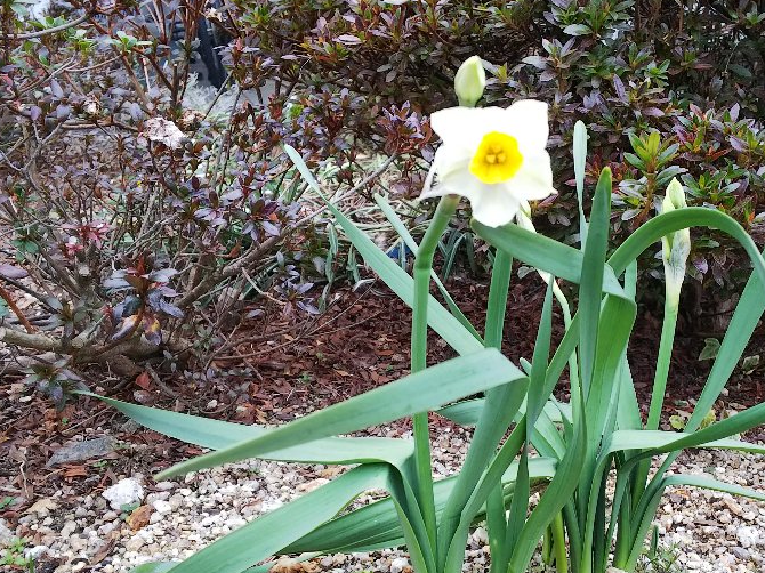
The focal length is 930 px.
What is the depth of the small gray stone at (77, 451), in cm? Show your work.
Edges: (49, 458), (115, 446)
Physical size ~ 4.4 cm
Size in the image = sqrt((115 - 49)**2 + (458 - 446)**2) = 67 px
Depth = focal length * physical size / size in the image = 930 * 4.4 / 67 = 61.1 cm
